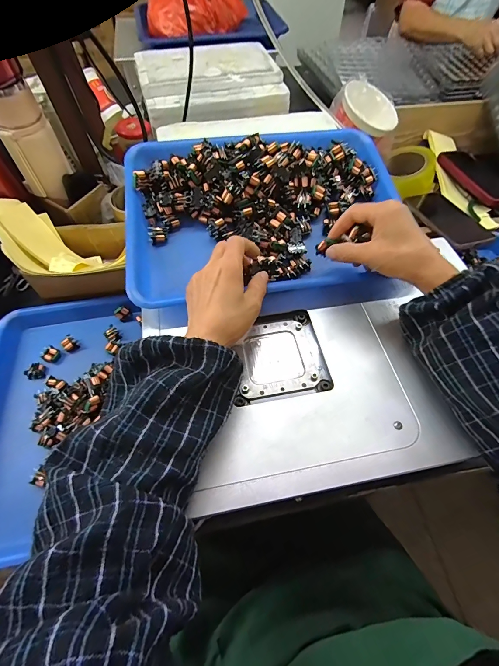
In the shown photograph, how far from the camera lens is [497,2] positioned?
1049 mm

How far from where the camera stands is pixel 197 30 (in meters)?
0.731

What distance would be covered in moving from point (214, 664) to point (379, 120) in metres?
0.856

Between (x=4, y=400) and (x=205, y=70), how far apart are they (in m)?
0.700

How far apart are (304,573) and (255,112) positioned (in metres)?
0.790

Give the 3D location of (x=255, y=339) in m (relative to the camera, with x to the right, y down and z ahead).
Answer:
(0.006, 0.007, 0.336)

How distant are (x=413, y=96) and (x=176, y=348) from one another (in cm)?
97.1

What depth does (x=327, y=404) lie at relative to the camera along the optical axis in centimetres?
29.5

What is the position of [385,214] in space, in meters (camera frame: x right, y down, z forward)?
(0.125, -0.108, 0.290)

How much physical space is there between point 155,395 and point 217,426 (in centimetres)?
5.3

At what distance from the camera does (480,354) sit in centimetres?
25.6

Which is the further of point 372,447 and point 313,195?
point 313,195

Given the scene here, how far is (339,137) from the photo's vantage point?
44.4cm

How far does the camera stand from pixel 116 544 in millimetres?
178

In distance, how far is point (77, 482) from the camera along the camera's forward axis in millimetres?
196

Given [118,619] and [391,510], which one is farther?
[391,510]

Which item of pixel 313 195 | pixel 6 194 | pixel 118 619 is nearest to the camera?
pixel 118 619

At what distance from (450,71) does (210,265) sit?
3.936ft

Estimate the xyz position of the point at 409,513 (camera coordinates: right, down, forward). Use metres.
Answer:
(0.503, 0.566, 0.989)

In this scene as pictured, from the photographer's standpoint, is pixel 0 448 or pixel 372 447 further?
pixel 0 448

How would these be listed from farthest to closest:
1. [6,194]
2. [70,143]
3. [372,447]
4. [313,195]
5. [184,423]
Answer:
[70,143] → [6,194] → [313,195] → [372,447] → [184,423]

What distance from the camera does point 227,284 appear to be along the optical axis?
277mm

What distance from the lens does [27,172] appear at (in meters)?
0.494
